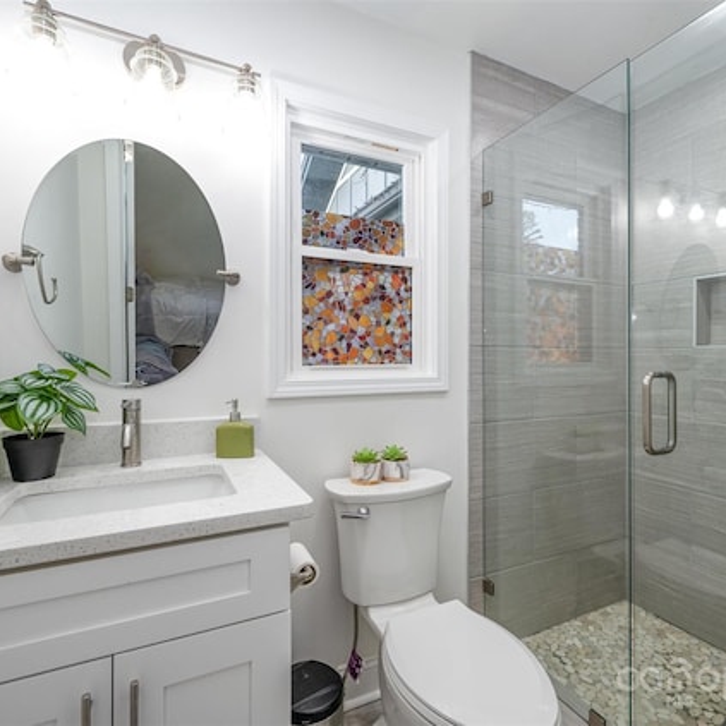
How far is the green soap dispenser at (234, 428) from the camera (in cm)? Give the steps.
Endpoints: (234, 398), (234, 458)
Physical span ≈ 17.4 cm
Span in the image = 458 - 398 = 60 px
Focal length ≈ 470 px
Distance = focal length · physical span / span in the image = 470 · 17.4 / 60 = 136.3 cm
